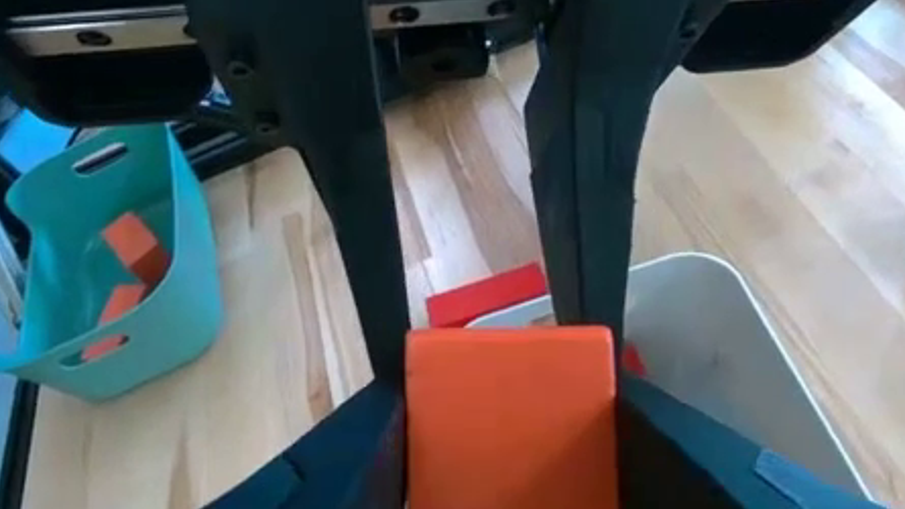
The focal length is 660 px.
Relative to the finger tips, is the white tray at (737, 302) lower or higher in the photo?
higher
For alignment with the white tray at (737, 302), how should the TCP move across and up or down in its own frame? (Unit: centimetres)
right by 12.1 centimeters and down by 5.6 centimeters
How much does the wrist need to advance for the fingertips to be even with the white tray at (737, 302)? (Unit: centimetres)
17.8 centimeters
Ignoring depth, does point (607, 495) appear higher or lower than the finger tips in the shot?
lower
